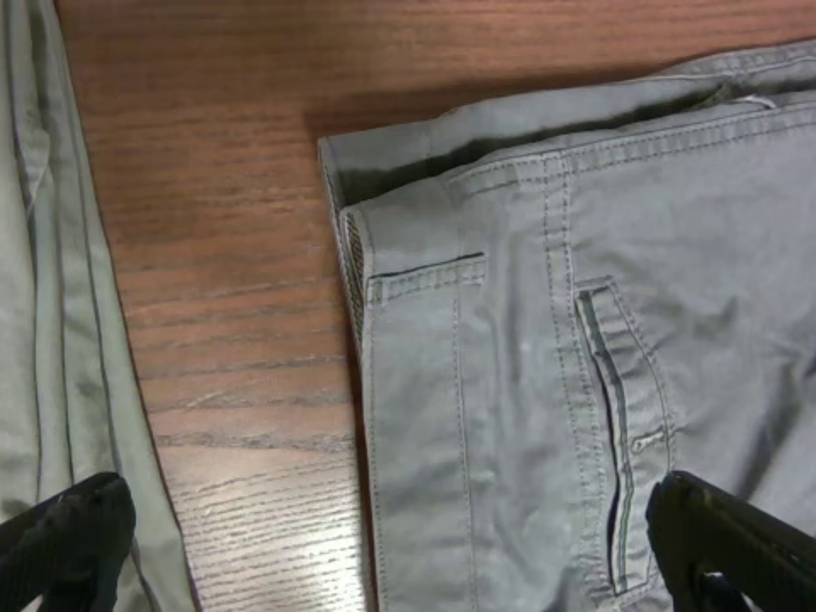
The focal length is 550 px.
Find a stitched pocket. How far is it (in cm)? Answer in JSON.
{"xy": [629, 374], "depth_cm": 22.4}
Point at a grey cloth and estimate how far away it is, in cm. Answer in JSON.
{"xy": [636, 247], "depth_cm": 22.4}
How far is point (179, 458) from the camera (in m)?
0.211
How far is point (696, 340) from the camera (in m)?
0.235
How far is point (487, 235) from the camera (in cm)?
20.3
